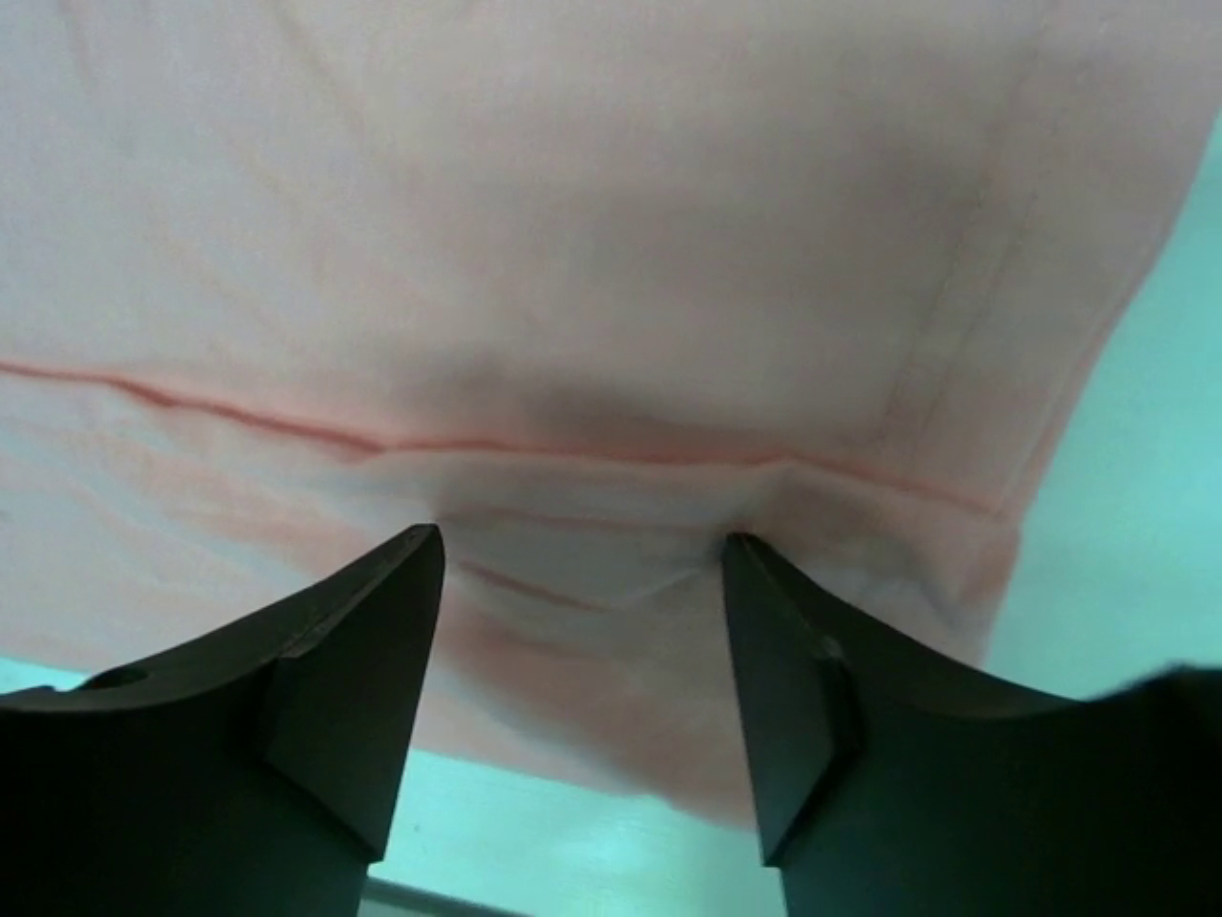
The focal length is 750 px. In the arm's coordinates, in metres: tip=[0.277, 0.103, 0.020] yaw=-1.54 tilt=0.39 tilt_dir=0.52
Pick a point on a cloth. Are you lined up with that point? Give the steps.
Cloth: pixel (573, 249)
Where the gripper would land: (587, 533)
Offset right in the picture: about -0.002 m
Offset up in the picture: about 0.058 m
Picture right, in the arm's axes = (cos(yaw), sin(yaw)) = (cos(-1.54), sin(-1.54)) = (0.031, -1.000)
Picture up, in the arm's axes = (-sin(yaw), cos(yaw)) = (1.000, 0.031)
Move = offset right * picture right + offset up * picture up = -0.002 * (0.031, -1.000) + 0.058 * (1.000, 0.031) = (0.058, 0.004) m
Goal = tip + move = (0.277, 0.103) + (0.058, 0.004) = (0.335, 0.107) m
Length of the move = sqrt(0.058^2 + 0.004^2) = 0.058 m
Lined up (within 0.02 m)? 0.058 >= 0.02, so no
